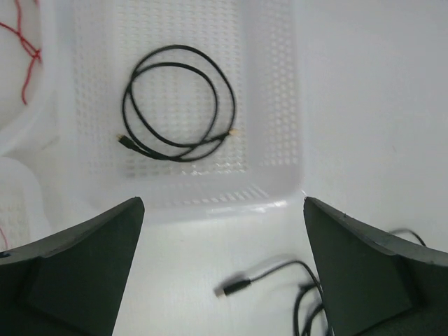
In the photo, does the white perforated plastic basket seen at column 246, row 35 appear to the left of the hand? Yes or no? No.
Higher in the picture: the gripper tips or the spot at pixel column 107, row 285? The gripper tips.
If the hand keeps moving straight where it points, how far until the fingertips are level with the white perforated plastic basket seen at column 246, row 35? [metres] About 0.328 m.
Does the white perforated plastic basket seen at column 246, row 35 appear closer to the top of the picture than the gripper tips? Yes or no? Yes.
